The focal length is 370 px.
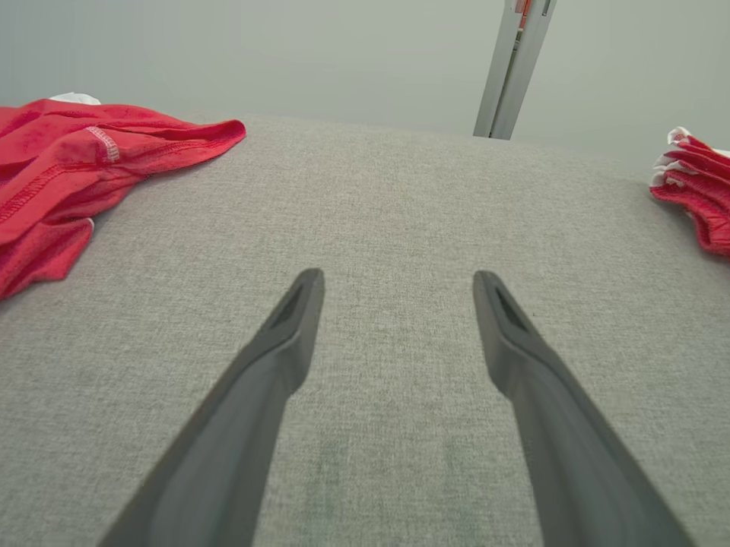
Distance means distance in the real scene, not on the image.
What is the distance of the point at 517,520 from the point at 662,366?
11.6cm

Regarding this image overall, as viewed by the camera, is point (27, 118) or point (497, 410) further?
point (27, 118)

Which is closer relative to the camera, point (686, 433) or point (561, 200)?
point (686, 433)

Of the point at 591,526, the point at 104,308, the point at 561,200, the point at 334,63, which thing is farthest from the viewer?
the point at 334,63

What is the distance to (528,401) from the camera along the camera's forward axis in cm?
7.1

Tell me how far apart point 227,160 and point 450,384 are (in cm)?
25.0

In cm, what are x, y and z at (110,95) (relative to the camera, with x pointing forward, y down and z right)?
(70.1, -33.6, -47.7)

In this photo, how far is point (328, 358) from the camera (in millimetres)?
179

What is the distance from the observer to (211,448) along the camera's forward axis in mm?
63

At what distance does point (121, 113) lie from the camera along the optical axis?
0.967ft

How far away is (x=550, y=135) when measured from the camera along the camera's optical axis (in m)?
0.693

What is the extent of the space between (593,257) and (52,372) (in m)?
0.305

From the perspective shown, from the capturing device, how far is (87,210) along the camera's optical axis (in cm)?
23.0

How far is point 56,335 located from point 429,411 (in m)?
0.180

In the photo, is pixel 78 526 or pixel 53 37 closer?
pixel 78 526

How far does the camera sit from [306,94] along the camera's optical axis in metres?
0.676

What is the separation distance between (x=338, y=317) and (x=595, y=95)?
71.1 centimetres

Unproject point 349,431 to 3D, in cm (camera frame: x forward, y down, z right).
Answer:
(15.8, 6.6, -0.6)

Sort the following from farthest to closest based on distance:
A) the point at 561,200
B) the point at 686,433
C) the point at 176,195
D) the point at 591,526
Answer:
the point at 561,200, the point at 176,195, the point at 686,433, the point at 591,526

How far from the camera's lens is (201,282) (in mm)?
209

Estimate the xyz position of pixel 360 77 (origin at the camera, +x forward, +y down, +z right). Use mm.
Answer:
(650, -349, -7)

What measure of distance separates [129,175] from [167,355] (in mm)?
155

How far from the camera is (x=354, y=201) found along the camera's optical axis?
27.1 centimetres
